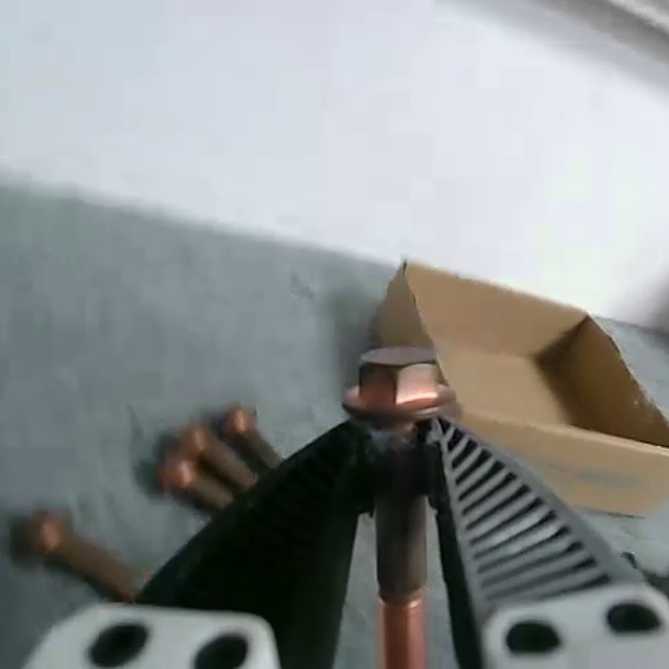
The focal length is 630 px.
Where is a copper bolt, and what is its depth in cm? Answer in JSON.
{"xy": [239, 425], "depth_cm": 30.7}
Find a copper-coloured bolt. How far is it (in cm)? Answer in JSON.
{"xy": [198, 445], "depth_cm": 28.6}
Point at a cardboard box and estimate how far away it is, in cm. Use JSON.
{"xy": [542, 382], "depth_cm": 46.8}
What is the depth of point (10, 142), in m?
0.409
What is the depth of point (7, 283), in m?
0.342
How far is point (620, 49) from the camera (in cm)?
48.7
